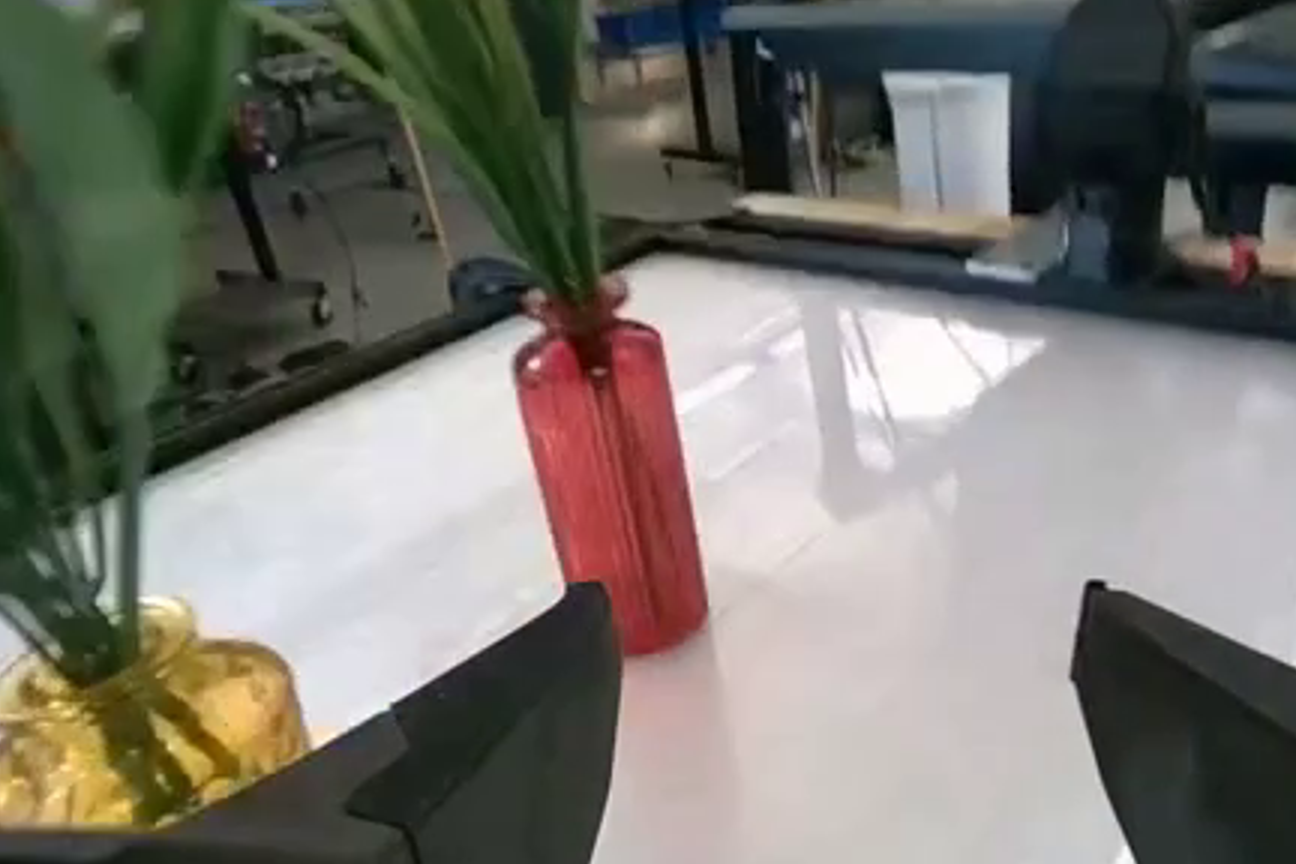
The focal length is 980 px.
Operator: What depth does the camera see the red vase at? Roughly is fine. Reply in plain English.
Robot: The estimated depth of the red vase from the camera is 32cm.
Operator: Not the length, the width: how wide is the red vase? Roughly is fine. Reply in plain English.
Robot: To fit around the red vase, the fingers should spread 5cm.
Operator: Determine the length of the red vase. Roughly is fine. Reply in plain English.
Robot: At its longest, the red vase measures roughly 13cm.
